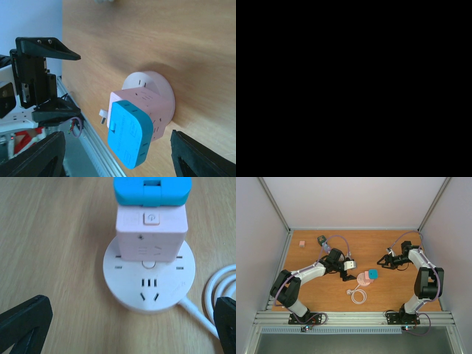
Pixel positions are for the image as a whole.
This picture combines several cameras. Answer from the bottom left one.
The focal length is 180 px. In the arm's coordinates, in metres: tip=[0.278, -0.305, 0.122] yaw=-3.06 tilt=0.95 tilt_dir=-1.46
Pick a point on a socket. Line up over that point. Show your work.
Socket: at (149, 286)
Spot straight below the gripper: (137, 324)
Offset right in the picture ≈ 0.013 m
Offset up in the picture ≈ 0.033 m
Picture right, in the arm's axes = (cos(yaw), sin(yaw)) = (cos(-3.06), sin(-3.06)) = (-0.997, -0.082)
Picture up, in the arm's axes = (-sin(yaw), cos(yaw)) = (0.082, -0.997)
Move = offset right × picture right + offset up × picture up = 0.013 × (-0.997, -0.082) + 0.033 × (0.082, -0.997) = (-0.010, -0.034) m
Goal = tip + move = (0.278, -0.305) + (-0.010, -0.034) = (0.268, -0.339) m
Distance to move = √((-0.010)² + (-0.034)²) = 0.035 m
Already lined up (within 0.02 m)? 0.035 ≥ 0.02, so no
